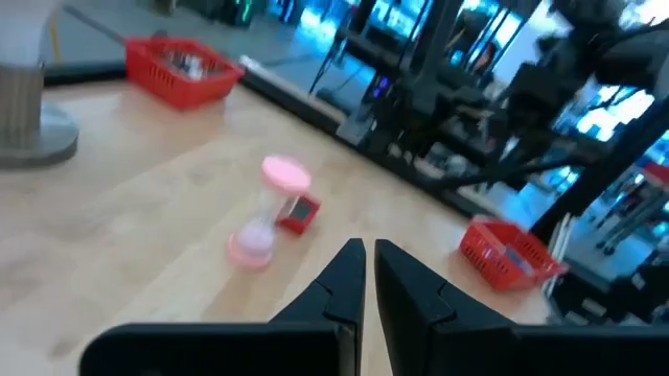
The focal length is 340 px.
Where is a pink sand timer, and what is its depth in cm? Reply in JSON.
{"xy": [286, 178], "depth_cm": 27.6}
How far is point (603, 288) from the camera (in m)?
0.65
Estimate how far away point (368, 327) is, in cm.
32.1
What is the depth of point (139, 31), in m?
3.04
